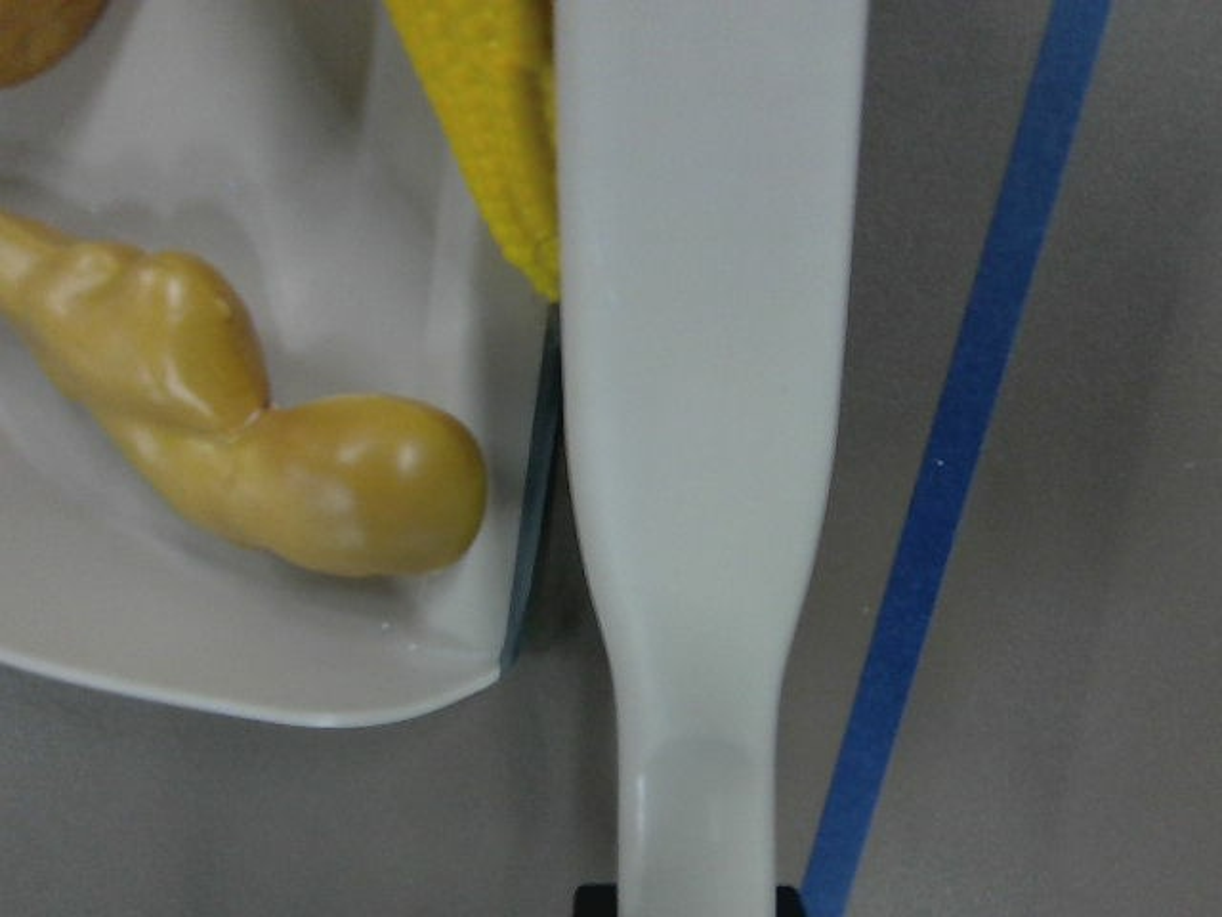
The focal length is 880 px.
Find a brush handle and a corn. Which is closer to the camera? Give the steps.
Brush handle: pixel (711, 109), depth ≈ 9.8 cm
Corn: pixel (482, 52), depth ≈ 11.8 cm
Depths: 9.8 < 11.8
Closer: brush handle
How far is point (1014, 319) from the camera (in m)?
0.167
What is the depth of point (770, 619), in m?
0.111
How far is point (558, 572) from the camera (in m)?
0.189
